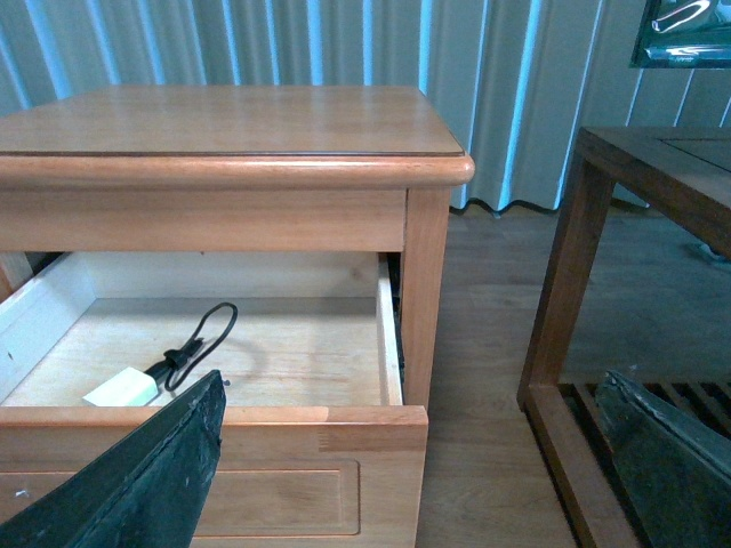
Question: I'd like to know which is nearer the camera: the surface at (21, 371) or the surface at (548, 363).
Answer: The surface at (21, 371).

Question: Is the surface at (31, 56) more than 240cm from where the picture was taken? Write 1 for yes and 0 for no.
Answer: 0

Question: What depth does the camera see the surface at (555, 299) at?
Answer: Roughly 66.9cm.

